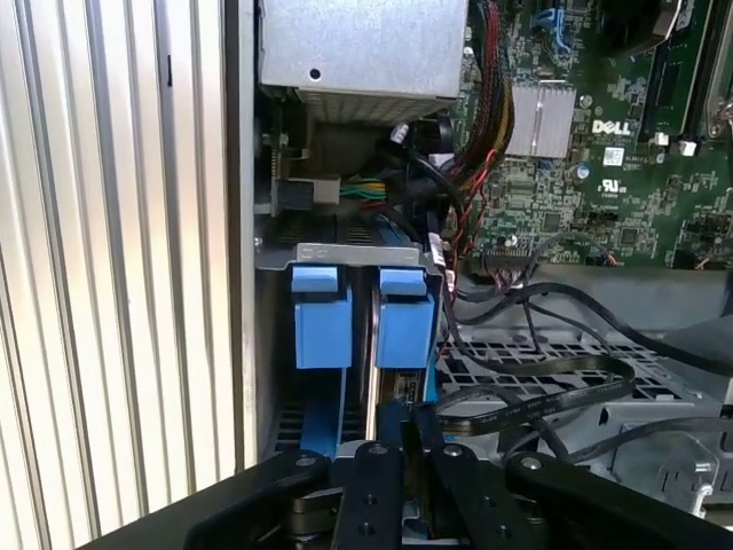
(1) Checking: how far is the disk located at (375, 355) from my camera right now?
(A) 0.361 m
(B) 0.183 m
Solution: B
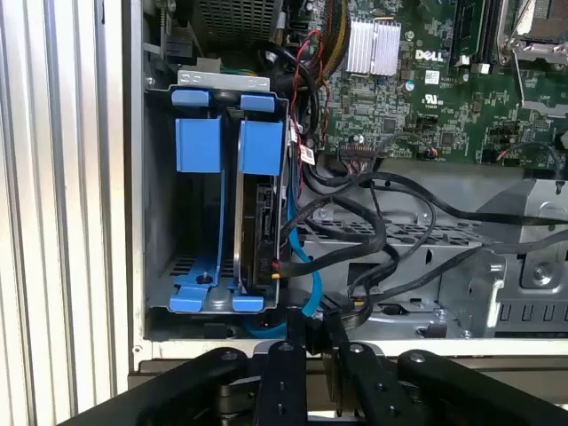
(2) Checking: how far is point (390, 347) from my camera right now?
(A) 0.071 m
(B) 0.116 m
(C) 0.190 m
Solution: C
